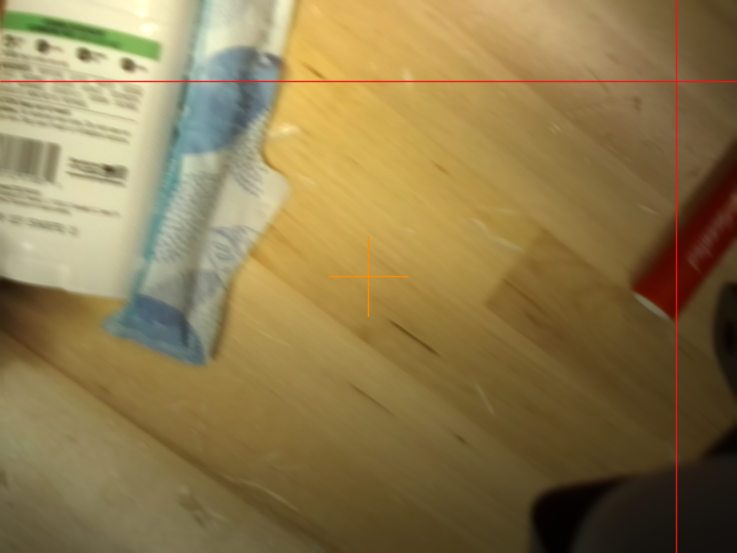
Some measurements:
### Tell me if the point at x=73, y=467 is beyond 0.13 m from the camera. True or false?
True.

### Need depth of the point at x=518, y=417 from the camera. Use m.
Roughly 0.282 m.

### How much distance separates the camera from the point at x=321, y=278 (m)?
Roughly 0.282 m.

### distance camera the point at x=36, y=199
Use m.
Roughly 0.253 m.

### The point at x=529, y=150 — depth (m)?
Roughly 0.279 m.

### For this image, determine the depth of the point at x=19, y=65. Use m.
Roughly 0.253 m.

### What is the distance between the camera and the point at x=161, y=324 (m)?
Roughly 0.266 m.

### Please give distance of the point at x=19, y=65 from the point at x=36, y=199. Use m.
Roughly 0.040 m.

